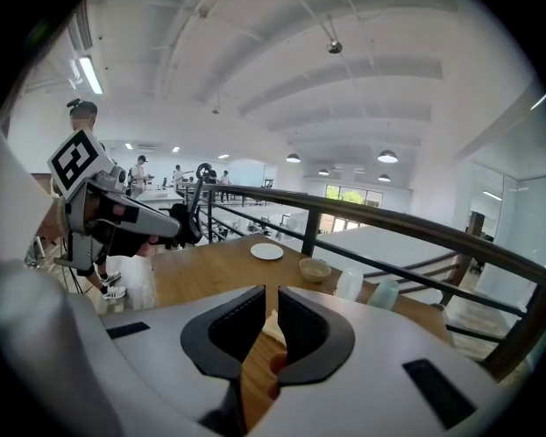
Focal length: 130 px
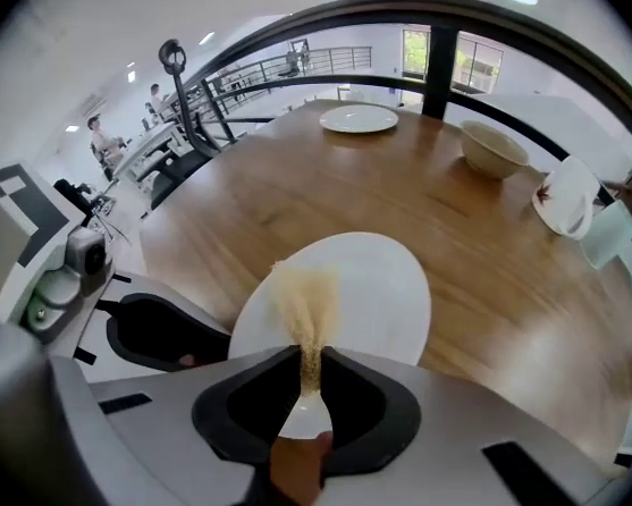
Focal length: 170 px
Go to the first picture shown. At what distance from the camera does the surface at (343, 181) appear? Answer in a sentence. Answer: Seen from the camera, the surface at (343, 181) lies at a depth of 5.0m.
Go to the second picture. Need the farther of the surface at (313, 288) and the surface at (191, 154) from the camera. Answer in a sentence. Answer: As for the surface at (313, 288) and the surface at (191, 154), the farther away is the surface at (191, 154).
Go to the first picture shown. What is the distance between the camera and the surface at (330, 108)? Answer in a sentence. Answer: The depth of the surface at (330, 108) is 2.7m.
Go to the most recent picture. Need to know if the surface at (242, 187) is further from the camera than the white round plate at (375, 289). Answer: yep
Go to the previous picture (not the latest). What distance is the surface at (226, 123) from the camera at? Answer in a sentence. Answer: From where the picture was taken, the surface at (226, 123) is about 3.5m away.
